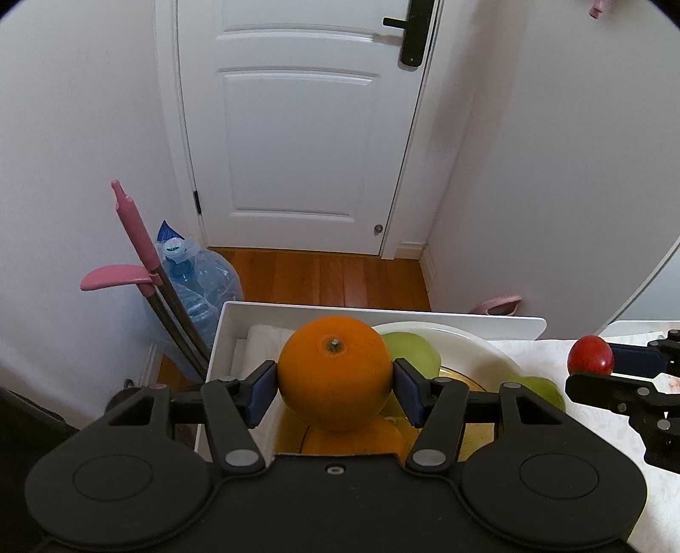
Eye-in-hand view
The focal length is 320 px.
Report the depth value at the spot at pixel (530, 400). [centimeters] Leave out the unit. 8
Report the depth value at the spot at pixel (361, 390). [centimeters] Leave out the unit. 13
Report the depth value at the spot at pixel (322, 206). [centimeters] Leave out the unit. 121
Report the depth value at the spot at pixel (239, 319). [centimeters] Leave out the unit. 23
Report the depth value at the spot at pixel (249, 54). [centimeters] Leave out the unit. 73
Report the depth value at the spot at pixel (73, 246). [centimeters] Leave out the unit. 53
